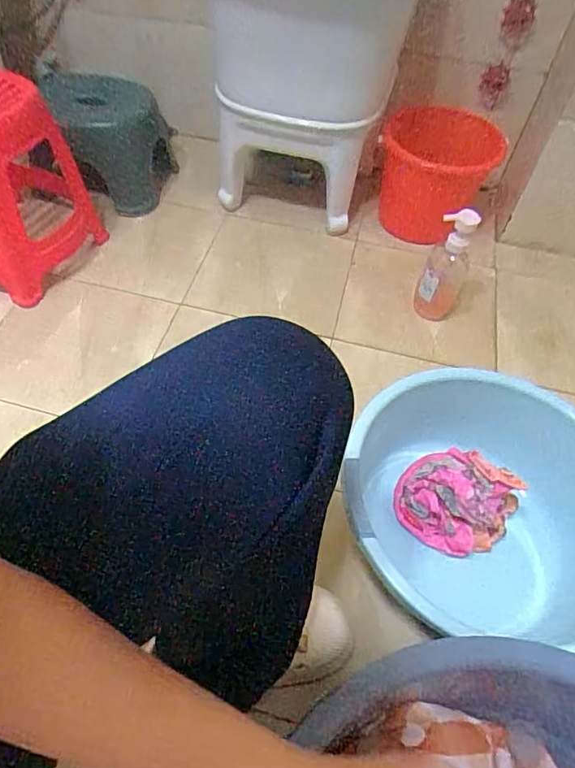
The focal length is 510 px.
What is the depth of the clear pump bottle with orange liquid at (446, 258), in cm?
90.5
